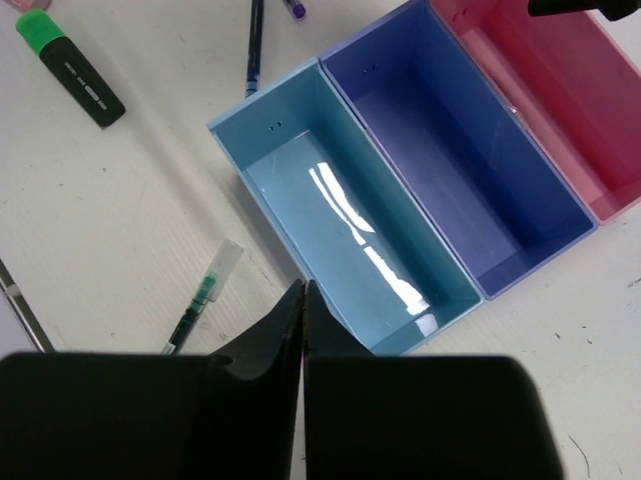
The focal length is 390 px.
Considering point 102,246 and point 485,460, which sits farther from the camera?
point 102,246

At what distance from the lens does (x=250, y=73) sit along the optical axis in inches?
11.73

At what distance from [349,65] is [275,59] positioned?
0.285 ft

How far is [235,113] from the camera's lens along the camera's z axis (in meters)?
0.221

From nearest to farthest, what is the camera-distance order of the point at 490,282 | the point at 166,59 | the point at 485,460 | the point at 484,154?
the point at 485,460 → the point at 490,282 → the point at 484,154 → the point at 166,59

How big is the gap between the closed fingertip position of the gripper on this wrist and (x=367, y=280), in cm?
13.4

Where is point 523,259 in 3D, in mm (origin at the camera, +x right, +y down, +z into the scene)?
(127, 9, 244)

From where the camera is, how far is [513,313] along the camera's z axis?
0.901 feet

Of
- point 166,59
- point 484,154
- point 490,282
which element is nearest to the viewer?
point 490,282

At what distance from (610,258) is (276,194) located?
244 mm

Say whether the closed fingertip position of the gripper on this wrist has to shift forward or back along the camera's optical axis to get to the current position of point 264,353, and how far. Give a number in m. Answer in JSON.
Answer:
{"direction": "back", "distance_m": 0.069}

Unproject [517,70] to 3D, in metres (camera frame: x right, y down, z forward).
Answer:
(0.147, -0.132, 0.291)

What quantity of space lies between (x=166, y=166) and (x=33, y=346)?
16.3 cm

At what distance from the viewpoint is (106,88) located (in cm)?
29.7

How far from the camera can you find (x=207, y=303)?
11.16 inches

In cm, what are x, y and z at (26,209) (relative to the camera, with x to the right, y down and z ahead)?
(-22.5, -2.8, 29.7)

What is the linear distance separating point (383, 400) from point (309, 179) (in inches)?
10.41

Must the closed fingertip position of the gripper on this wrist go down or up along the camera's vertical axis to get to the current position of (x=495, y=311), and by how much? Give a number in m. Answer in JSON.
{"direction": "down", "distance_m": 0.030}

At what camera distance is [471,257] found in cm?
27.6

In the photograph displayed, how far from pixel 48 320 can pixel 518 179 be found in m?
0.341

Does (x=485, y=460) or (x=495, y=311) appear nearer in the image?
(x=485, y=460)

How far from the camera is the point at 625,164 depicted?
25.7 cm

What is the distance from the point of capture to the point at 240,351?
8.2 centimetres

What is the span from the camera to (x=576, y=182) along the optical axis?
280 millimetres

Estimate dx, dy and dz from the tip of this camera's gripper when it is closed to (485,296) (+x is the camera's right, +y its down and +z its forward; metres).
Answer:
(0.092, 0.010, 0.055)

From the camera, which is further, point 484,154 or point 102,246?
point 102,246

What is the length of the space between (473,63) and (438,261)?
0.116 metres
